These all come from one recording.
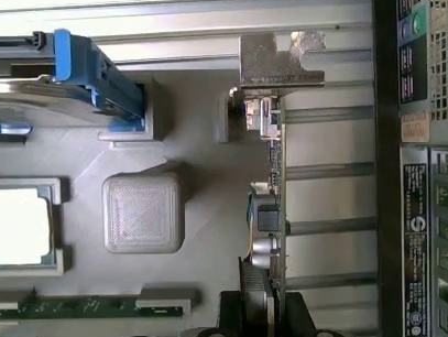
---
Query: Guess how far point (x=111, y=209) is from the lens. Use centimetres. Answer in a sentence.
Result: The distance from the camera to point (x=111, y=209) is 15.6 cm.
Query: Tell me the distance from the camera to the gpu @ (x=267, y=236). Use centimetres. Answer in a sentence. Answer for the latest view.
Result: From the lens, the gpu @ (x=267, y=236) is about 14.7 cm away.
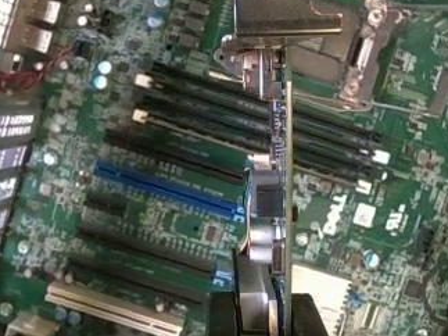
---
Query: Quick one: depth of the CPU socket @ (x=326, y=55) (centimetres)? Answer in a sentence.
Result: The camera is separated from the CPU socket @ (x=326, y=55) by 33.0 cm.
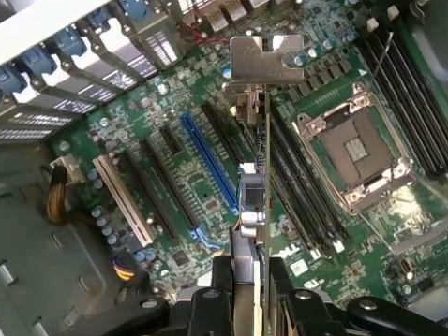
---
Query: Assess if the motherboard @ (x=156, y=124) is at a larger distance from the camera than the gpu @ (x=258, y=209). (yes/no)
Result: Yes.
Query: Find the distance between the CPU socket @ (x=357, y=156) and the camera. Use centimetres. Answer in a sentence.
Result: From the lens, the CPU socket @ (x=357, y=156) is about 32.2 cm away.
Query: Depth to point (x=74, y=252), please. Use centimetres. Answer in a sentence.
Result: Relative to the camera, point (x=74, y=252) sits at a depth of 28.4 cm.
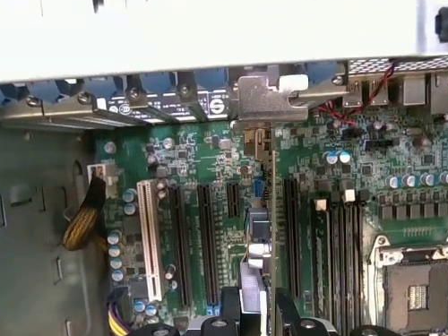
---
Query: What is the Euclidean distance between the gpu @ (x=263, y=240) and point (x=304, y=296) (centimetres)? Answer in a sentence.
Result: The gpu @ (x=263, y=240) and point (x=304, y=296) are 13.8 cm apart.
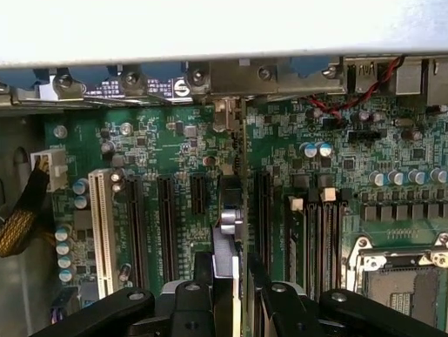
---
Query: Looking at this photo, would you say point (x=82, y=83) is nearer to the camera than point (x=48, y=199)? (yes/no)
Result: Yes.
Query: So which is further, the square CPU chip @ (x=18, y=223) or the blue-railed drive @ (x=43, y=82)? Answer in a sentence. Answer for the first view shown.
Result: Checking the square CPU chip @ (x=18, y=223) against the blue-railed drive @ (x=43, y=82), the farther from the camera turns out to be the square CPU chip.
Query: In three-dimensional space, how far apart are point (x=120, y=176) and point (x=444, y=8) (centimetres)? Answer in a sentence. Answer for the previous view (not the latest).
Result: The distance separating point (x=120, y=176) and point (x=444, y=8) is roughly 21.2 cm.
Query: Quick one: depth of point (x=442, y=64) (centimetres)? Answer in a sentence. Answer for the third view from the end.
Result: The range from the camera to point (x=442, y=64) is 30.5 cm.
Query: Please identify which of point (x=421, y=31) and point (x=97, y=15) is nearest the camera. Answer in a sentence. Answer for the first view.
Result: Of point (x=421, y=31) and point (x=97, y=15), the camera is closer to point (x=421, y=31).
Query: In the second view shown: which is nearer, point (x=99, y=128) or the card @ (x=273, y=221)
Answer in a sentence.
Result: Between point (x=99, y=128) and the card @ (x=273, y=221), the one that comes first in depth is the card @ (x=273, y=221).
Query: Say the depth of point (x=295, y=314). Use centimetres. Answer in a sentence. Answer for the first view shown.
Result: Seen from the camera, point (x=295, y=314) lies at a depth of 12.7 cm.
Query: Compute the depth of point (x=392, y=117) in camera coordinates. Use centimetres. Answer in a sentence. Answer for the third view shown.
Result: The distance between the lens and point (x=392, y=117) is 32.2 cm.
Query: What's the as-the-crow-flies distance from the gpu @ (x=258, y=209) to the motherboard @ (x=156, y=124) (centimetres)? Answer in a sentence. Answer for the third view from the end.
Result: The distance from the gpu @ (x=258, y=209) to the motherboard @ (x=156, y=124) is 19.5 cm.
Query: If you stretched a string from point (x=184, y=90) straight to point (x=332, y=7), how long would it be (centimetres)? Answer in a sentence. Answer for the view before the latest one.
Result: The distance of point (x=184, y=90) from point (x=332, y=7) is about 6.3 cm.
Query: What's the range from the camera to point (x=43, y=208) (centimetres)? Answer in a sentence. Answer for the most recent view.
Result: Seen from the camera, point (x=43, y=208) lies at a depth of 21.0 cm.
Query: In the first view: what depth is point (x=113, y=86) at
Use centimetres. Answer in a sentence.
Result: The camera sees point (x=113, y=86) at a depth of 18.5 cm.
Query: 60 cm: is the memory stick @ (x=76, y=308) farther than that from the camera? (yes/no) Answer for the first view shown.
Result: No.
